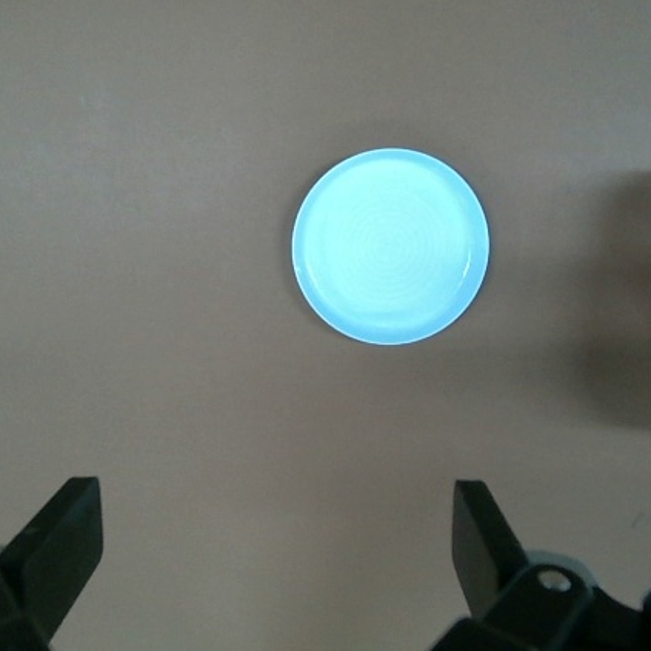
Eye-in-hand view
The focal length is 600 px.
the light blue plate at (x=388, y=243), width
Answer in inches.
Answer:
about 7 in
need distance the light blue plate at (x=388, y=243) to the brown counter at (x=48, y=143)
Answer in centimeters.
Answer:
about 35 cm
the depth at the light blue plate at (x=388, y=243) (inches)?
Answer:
about 23 in
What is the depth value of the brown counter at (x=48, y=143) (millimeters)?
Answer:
about 579 mm
